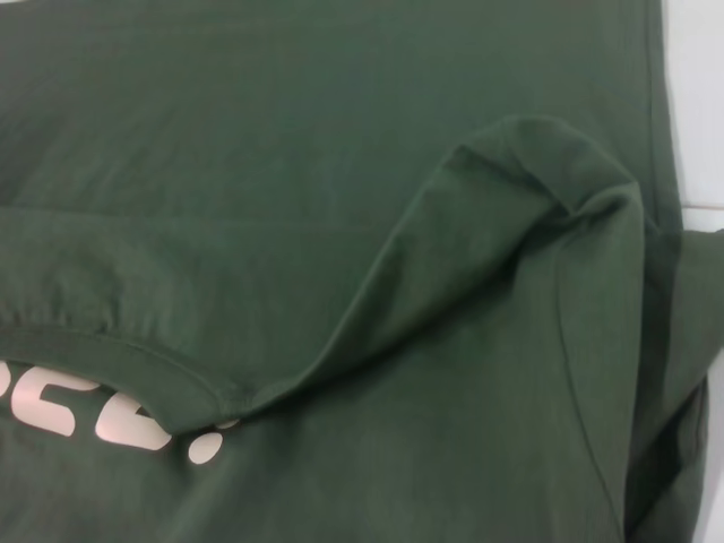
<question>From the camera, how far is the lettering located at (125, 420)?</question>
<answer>25.6 cm, roughly.</answer>
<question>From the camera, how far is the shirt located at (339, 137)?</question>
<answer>35.0 cm, roughly.</answer>
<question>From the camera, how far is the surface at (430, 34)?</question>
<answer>39.3 cm, roughly.</answer>
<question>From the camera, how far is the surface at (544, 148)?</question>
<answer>25.0 cm, roughly.</answer>
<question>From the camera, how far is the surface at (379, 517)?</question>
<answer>22.1 cm, roughly.</answer>
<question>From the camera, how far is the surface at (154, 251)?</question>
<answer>32.6 cm, roughly.</answer>
